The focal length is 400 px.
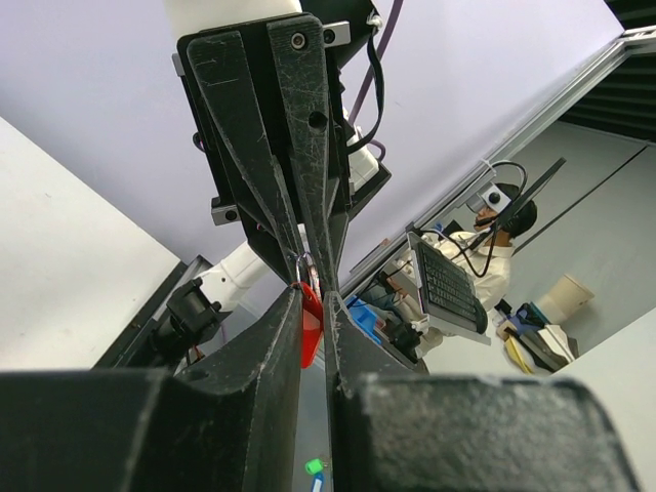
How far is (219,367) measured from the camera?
78 millimetres

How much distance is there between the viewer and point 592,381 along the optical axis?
7.086ft

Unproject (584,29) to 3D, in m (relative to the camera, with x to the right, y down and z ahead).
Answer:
(0.486, -0.415, 0.748)

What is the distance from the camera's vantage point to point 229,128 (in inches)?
6.57

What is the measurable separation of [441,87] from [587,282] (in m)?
2.75

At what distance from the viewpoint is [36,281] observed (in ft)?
1.89

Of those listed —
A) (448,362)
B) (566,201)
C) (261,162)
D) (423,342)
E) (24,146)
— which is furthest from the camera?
(566,201)

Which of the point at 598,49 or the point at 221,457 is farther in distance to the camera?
the point at 598,49

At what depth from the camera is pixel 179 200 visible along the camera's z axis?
34.17 inches

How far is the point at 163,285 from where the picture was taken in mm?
779

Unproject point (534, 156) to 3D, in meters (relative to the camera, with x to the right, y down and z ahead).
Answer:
(2.242, -1.012, 4.297)

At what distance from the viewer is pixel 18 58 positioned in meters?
0.76

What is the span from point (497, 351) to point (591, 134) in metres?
2.62

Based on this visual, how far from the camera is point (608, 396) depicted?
2.05 meters

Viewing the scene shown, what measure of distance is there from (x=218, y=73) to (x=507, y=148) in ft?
2.54

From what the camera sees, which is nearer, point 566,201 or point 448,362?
point 448,362

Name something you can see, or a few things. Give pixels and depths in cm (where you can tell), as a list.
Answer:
- thin metal keyring [304,269]
- tiny key [309,326]: 15.2 cm

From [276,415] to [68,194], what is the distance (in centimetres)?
82.5
